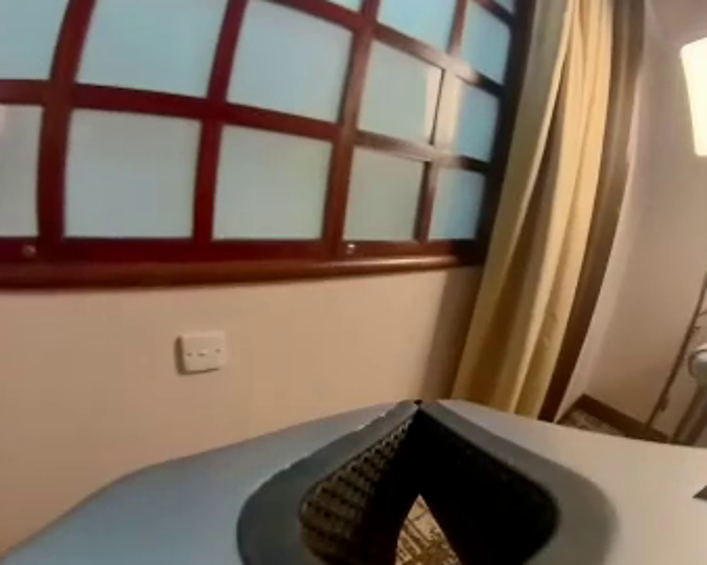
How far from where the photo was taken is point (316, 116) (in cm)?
60.8

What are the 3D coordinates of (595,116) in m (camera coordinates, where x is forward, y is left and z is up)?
(0.823, -0.859, 0.598)

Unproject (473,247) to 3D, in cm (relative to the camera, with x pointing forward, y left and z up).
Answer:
(99.0, -39.9, 11.2)

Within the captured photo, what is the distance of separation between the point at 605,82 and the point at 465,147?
692 millimetres

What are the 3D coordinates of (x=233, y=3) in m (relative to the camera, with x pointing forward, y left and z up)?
(0.446, 0.248, 0.496)

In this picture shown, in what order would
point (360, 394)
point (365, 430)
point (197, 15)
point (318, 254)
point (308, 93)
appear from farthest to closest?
point (360, 394)
point (318, 254)
point (308, 93)
point (197, 15)
point (365, 430)

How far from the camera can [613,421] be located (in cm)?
136.9

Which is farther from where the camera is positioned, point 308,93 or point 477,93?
point 477,93

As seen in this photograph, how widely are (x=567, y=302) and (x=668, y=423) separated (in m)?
1.117

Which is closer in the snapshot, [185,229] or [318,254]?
[185,229]

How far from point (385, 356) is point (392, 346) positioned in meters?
0.037

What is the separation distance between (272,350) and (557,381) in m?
1.204

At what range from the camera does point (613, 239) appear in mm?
944

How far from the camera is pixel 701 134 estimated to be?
1.941 feet

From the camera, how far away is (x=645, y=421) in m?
1.231

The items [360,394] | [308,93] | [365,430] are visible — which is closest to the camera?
[365,430]

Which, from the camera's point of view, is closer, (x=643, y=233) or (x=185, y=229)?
(x=185, y=229)

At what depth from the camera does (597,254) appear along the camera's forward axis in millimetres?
992

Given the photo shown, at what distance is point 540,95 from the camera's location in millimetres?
694

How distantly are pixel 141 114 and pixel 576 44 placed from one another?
1130 mm

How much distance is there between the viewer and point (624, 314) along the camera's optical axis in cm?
130.7

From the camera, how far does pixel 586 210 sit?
934mm

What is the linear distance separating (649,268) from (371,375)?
1487 millimetres
